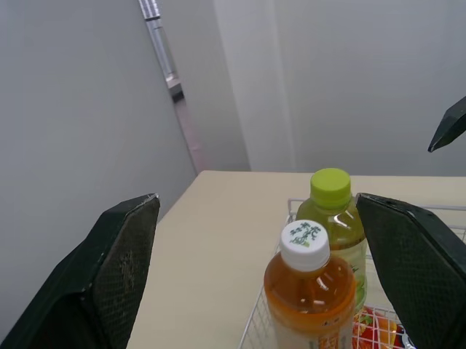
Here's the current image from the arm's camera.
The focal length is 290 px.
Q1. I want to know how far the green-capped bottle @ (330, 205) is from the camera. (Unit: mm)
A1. 222 mm

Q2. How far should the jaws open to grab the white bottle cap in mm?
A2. 30 mm

